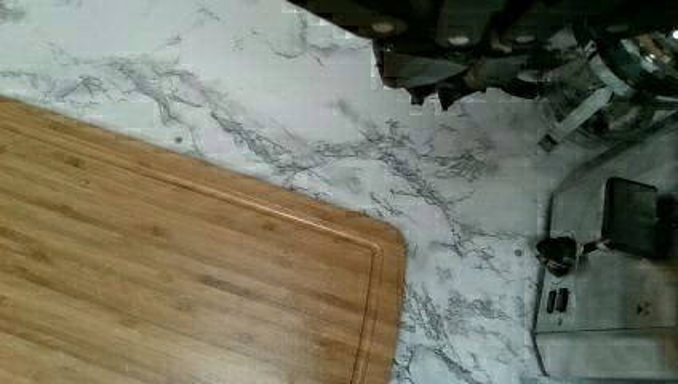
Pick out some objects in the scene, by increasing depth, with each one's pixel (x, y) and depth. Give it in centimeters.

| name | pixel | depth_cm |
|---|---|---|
| silver kitchen appliance | [608, 308] | 27.4 |
| wooden cutting board | [125, 260] | 35.9 |

